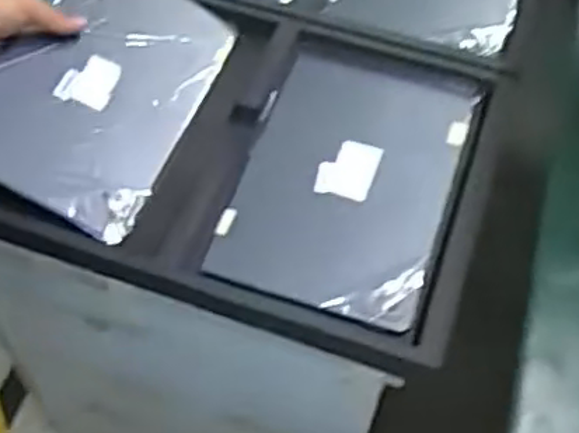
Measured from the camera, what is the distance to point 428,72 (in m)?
0.73

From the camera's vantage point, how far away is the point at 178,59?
0.72m

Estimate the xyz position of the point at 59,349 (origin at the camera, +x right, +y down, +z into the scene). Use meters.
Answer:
(-0.236, 0.136, 0.842)

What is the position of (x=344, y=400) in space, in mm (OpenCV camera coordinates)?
(45, 153, 691)

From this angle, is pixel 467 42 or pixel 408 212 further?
pixel 467 42

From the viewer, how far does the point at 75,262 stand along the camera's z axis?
63.3 centimetres

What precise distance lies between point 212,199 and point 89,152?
0.11 meters

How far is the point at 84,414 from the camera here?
99.8 centimetres

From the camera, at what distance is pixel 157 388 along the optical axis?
837 mm

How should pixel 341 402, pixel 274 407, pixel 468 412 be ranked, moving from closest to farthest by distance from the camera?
pixel 341 402
pixel 274 407
pixel 468 412

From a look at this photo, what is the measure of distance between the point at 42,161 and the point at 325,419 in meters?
0.34

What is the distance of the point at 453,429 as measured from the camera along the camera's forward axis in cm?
105.4

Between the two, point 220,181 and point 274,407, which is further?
point 274,407

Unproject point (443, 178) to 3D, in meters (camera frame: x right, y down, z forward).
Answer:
(0.127, -0.031, 0.685)

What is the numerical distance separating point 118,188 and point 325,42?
0.24m

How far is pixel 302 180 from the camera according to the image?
676 millimetres

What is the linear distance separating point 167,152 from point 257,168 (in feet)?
0.25

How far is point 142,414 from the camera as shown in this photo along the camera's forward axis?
3.049 ft

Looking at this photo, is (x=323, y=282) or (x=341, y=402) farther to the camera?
(x=341, y=402)

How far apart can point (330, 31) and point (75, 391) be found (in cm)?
50.6

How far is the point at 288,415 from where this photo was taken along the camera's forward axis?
76.7cm

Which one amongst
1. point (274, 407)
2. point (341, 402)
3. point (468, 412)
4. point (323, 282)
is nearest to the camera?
point (323, 282)
